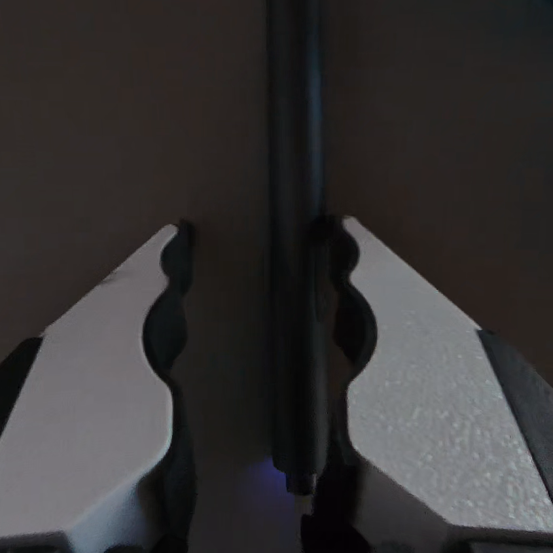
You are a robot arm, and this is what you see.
Query: Which of these two is further from the camera: pixel (x=140, y=408), pixel (x=43, y=209)?
A) pixel (x=43, y=209)
B) pixel (x=140, y=408)
Result: A
Query: Need depth of pixel (x=58, y=449) from the camera.
A) 73 millimeters
B) 271 millimeters
C) 140 millimeters
Result: A
Query: Which is the closer of the two, pixel (x=74, y=476) or pixel (x=269, y=326)?
A) pixel (x=74, y=476)
B) pixel (x=269, y=326)
Result: A
Query: Work out how far pixel (x=188, y=456) is from the camera's viewpoint.
A) 157 millimeters
B) 304 millimeters
C) 1140 millimeters
D) 589 millimeters
Result: A
Query: Tell me the distance between the camera and pixel (x=156, y=44).
A) 156 millimeters
B) 111 millimeters
C) 219 millimeters
Result: A
